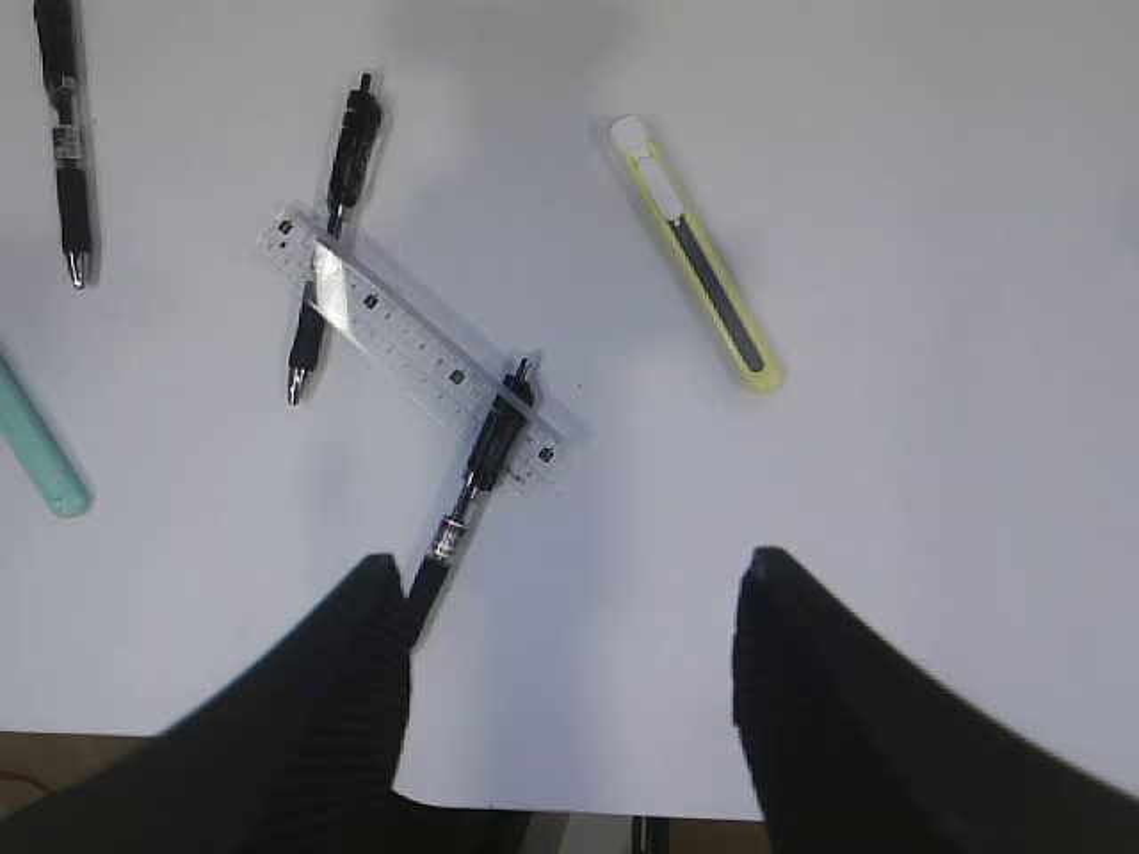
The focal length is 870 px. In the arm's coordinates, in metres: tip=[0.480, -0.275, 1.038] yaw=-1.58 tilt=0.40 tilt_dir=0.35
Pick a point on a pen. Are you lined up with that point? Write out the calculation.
Pen: pixel (57, 25)
Spot straight below the gripper: (638, 424)
Offset right in the image ≈ -0.263 m
Offset up in the image ≈ 0.178 m
Image right, in the arm's axes = (cos(yaw), sin(yaw)) = (cos(-1.58), sin(-1.58)) = (-0.009, -1.000)
Image up, in the arm's axes = (-sin(yaw), cos(yaw)) = (1.000, -0.009)
Move = offset right × image right + offset up × image up = -0.263 × (-0.009, -1.000) + 0.178 × (1.000, -0.009) = (0.180, 0.261) m
New position = tip + move = (0.480, -0.275) + (0.180, 0.261) = (0.660, -0.014) m
Distance to move = √(0.180² + 0.261²) = 0.317 m
Lined up (within 0.02 m)? 0.317 ≥ 0.02, so no
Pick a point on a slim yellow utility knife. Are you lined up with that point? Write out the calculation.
Slim yellow utility knife: pixel (682, 230)
Spot straight below the gripper: (638, 424)
Offset right in the image ≈ 0.018 m
Offset up in the image ≈ 0.080 m
Image right, in the arm's axes = (cos(yaw), sin(yaw)) = (cos(-1.58), sin(-1.58)) = (-0.009, -1.000)
Image up, in the arm's axes = (-sin(yaw), cos(yaw)) = (1.000, -0.009)
Move = offset right × image right + offset up × image up = 0.018 × (-0.009, -1.000) + 0.080 × (1.000, -0.009) = (0.080, -0.019) m
New position = tip + move = (0.480, -0.275) + (0.080, -0.019) = (0.560, -0.294) m
Distance to move = √(0.080² + (-0.019)²) = 0.082 m
Lined up (within 0.02 m)? 0.082 ≥ 0.02, so no
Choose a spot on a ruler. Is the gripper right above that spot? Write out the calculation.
Ruler: pixel (378, 306)
Spot straight below the gripper: (638, 424)
Offset right in the image ≈ -0.110 m
Offset up in the image ≈ 0.049 m
Image right, in the arm's axes = (cos(yaw), sin(yaw)) = (cos(-1.58), sin(-1.58)) = (-0.009, -1.000)
Image up, in the arm's axes = (-sin(yaw), cos(yaw)) = (1.000, -0.009)
Move = offset right × image right + offset up × image up = -0.110 × (-0.009, -1.000) + 0.049 × (1.000, -0.009) = (0.050, 0.110) m
New position = tip + move = (0.480, -0.275) + (0.050, 0.110) = (0.530, -0.165) m
Distance to move = √(0.050² + 0.110²) = 0.121 m
Lined up (within 0.02 m)? 0.121 ≥ 0.02, so no
